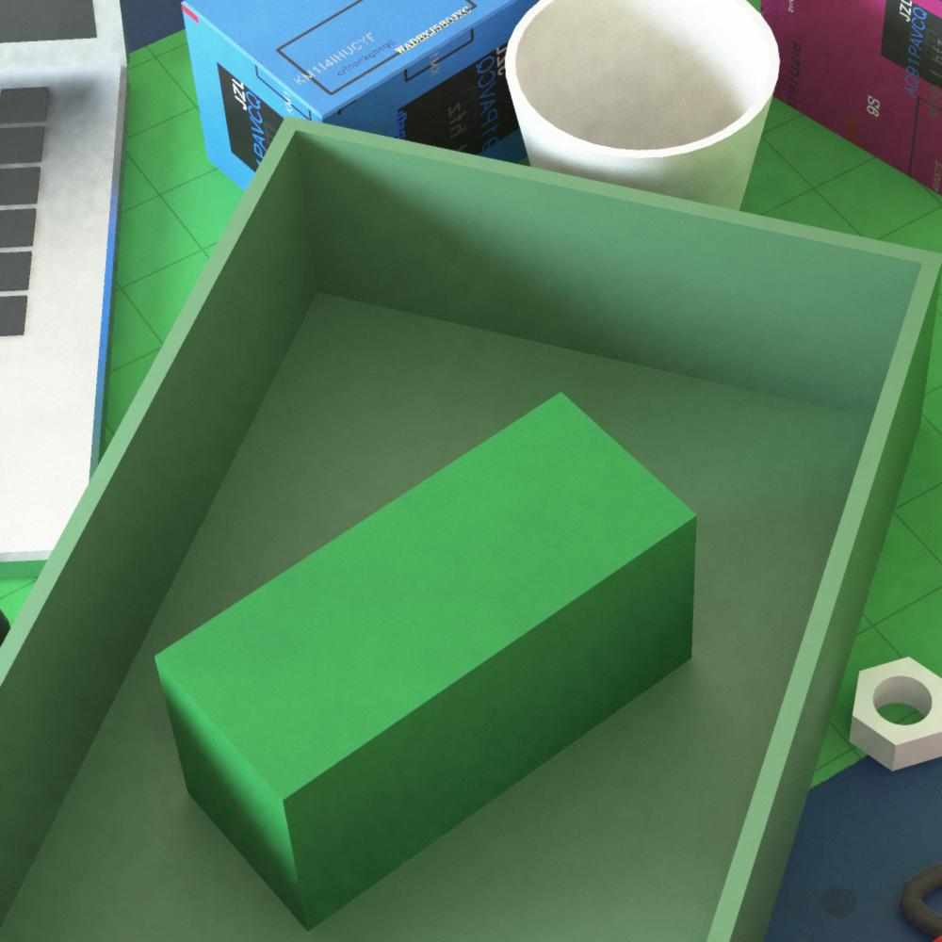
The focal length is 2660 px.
Would you say the block near 432,656 is behind the cup near 645,92, depth-wise, from the camera's view?
=> No
Would you say the point at 670,886 is behind the point at 782,107, depth-wise, from the camera's view?
=> No
Would you say the nut near 890,736 is behind the point at 179,208, depth-wise, from the camera's view?
=> No
Would you say the point at 633,930 is behind the point at 423,365, depth-wise, from the camera's view?
=> No
Tell me the distance between the camera and the point at 121,632. [cm] Round it. Say it as you would aloud.
=> Seventy-five centimetres
Has the point at 674,154 got more than 60 centimetres of space between it and the camera?
=> Yes
Measure the cup near 645,92 to the nut near 890,736, straight line. [cm] Round it. Say it as you would aloud.
=> Twenty-four centimetres
Could you work out the distance between the block near 432,656 and the point at 121,632? [cm] Round it. Say it as you would aloud.
=> Eleven centimetres
